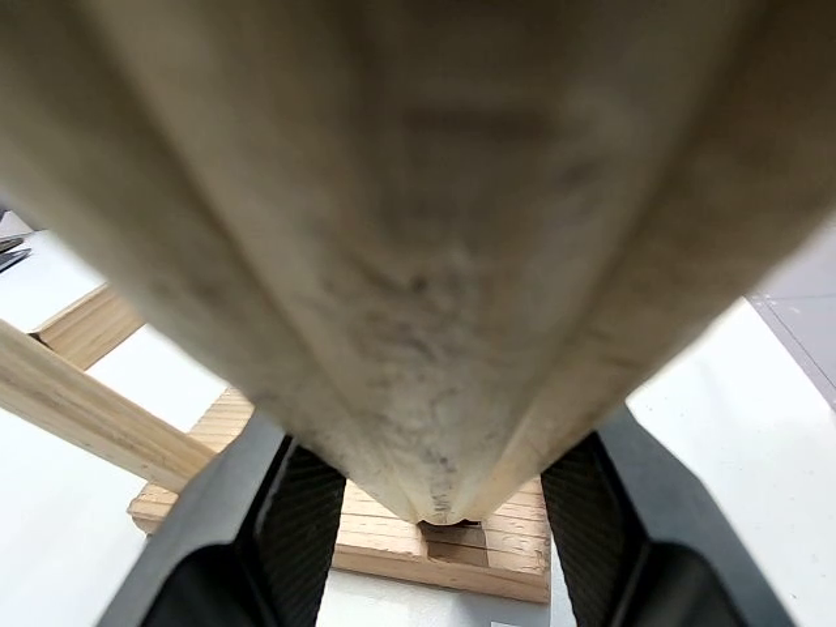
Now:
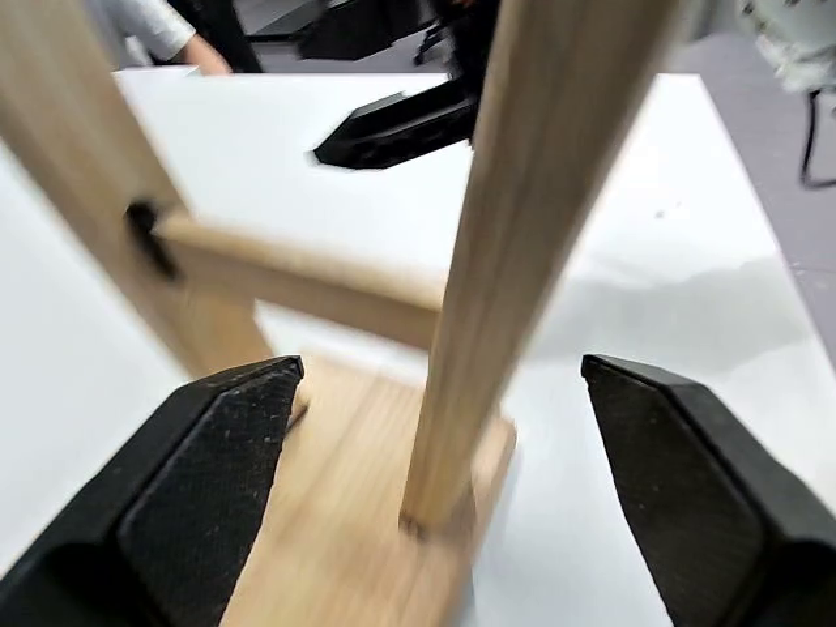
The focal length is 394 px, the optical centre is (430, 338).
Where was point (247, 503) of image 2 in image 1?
on the gripper
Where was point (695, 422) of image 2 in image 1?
on the gripper
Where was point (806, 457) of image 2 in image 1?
[774, 398]
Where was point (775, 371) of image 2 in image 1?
[730, 341]
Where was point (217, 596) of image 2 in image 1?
on the gripper
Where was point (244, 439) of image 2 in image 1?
on the gripper
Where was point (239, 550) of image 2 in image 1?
on the gripper
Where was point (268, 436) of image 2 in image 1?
on the gripper
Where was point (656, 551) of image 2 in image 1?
on the gripper
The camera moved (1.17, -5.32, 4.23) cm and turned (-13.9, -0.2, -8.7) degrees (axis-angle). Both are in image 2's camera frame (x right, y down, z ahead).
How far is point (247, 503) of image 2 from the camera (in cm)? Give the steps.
In image 1: it moves with the camera, so can't triangulate
Depth by eye ≈ 7.5 cm
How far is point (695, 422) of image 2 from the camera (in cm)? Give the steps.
In image 1: it moves with the camera, so can't triangulate
Depth by eye ≈ 6.1 cm
